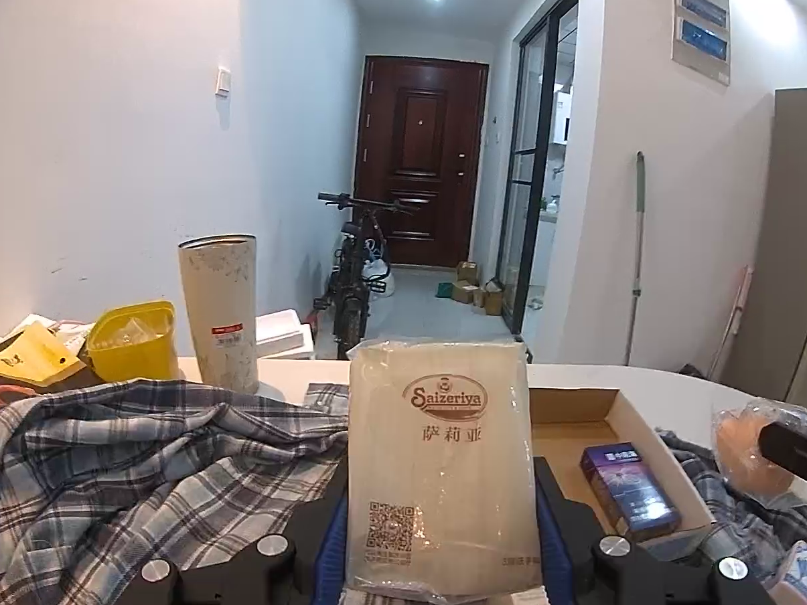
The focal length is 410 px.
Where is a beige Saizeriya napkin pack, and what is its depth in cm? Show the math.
Location: (442, 456)
Edge pixels: (349, 472), (532, 472)
Span in pixels = 532 - 349 = 183 px
True span: about 4.6 cm
Depth = focal length * true span / span in pixels = 410 * 4.6 / 183 = 10.3 cm
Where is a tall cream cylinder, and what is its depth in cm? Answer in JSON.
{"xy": [219, 312], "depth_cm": 35.3}
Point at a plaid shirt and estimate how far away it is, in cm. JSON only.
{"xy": [108, 485], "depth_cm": 22.4}
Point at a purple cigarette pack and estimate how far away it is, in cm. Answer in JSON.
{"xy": [628, 488], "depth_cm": 29.4}
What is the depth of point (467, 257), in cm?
413.2
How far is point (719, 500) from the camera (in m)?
0.28
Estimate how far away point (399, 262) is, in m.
4.11
